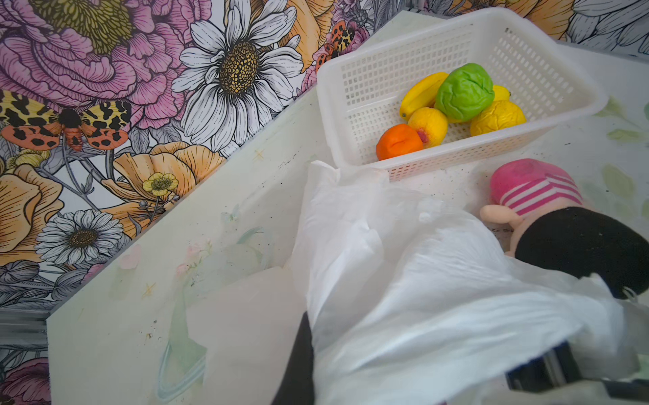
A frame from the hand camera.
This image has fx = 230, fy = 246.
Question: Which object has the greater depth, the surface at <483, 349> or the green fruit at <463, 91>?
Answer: the green fruit at <463, 91>

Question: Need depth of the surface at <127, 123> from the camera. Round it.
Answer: 16 in

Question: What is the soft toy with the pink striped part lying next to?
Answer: It is lying on the pale surface next to the crumpled white plastic bag.

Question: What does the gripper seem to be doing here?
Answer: It seems to be handling the white plastic bag, though the purpose isn't clear from this one photo.

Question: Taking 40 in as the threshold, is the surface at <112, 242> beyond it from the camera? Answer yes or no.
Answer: no

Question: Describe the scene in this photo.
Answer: A pale surface with faint painted-looking designs holds a white perforated basket of colorful toy-like produce, a crumpled white plastic bag and a soft doll-like toy in pink and black. Behind it is a backdrop covered in large illustrated flowers and moths. Part of a dark device shows at the bottom, partly covered by the bag.

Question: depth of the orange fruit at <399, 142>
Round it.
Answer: 14 in

